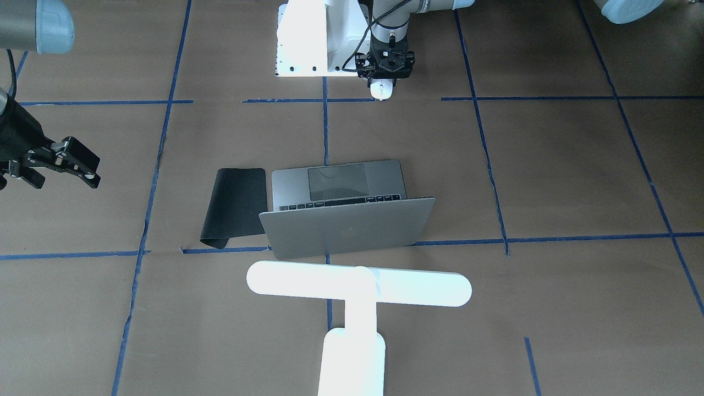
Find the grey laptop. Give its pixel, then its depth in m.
(341, 210), 0.652 m
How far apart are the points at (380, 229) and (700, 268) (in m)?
0.740
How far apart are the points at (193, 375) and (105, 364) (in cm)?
16.9
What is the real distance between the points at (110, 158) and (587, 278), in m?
1.122
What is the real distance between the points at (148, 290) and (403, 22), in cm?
74.7
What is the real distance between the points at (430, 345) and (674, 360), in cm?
49.6
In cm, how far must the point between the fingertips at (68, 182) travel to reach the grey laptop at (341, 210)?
43.9
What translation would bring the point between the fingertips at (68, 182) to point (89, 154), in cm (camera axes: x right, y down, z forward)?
7.2, -3.8, -5.5
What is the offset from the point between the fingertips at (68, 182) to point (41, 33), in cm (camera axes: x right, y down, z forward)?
3.9, -19.4, -9.9
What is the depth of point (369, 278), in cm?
45.6
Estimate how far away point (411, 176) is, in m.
0.918
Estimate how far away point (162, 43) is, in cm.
105.7
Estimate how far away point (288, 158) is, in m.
0.922
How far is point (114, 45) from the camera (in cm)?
104.8
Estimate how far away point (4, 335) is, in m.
0.730
